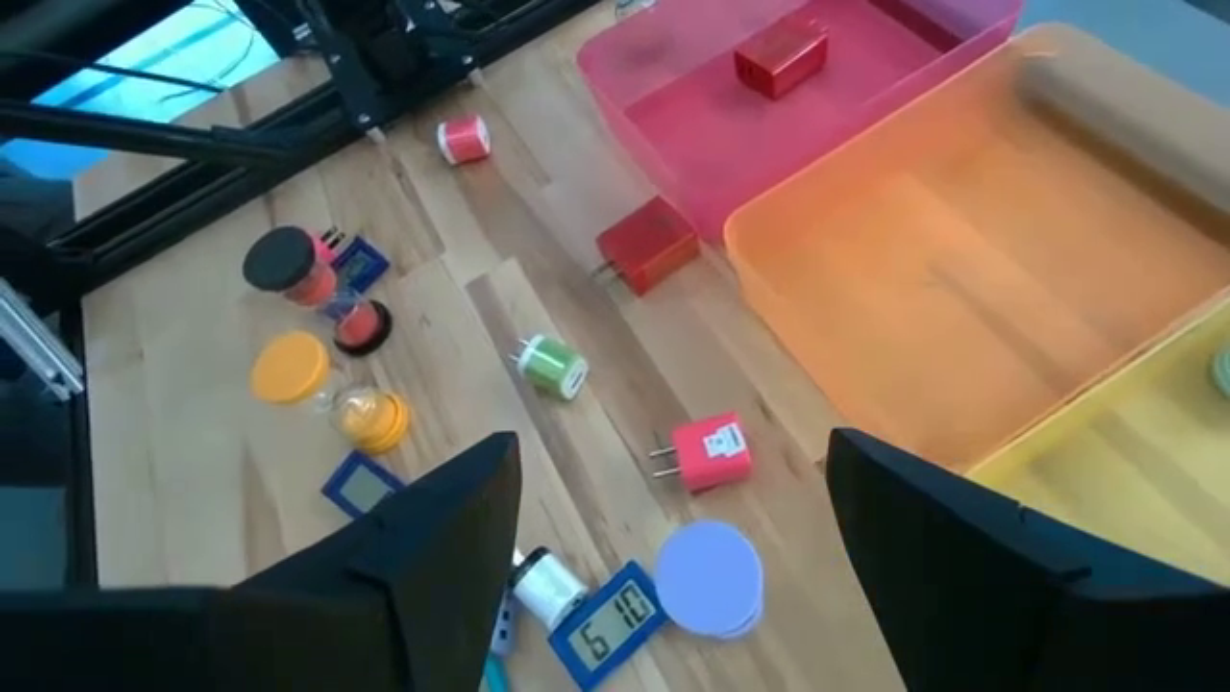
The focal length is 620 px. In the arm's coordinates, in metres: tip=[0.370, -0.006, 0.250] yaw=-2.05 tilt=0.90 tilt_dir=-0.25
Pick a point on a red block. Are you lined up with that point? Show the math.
Red block: pixel (781, 60)
Where the gripper would land if it went straight down: (766, 584)
Error right in the image ≈ 0.047 m
Error up in the image ≈ 0.380 m
Image right, in the arm's axes = (cos(yaw), sin(yaw)) = (cos(-2.05), sin(-2.05)) = (-0.461, -0.887)
Image up, in the arm's axes = (-sin(yaw), cos(yaw)) = (0.887, -0.461)
Move = error right * image right + error up * image up = 0.047 * (-0.461, -0.887) + 0.380 * (0.887, -0.461) = (0.315, -0.217) m
New position = tip + move = (0.370, -0.006) + (0.315, -0.217) = (0.685, -0.223) m
Length of the move = sqrt(0.315^2 + (-0.217)^2) = 0.383 m
Lined up (within 0.02 m)? 0.383 >= 0.02, so no
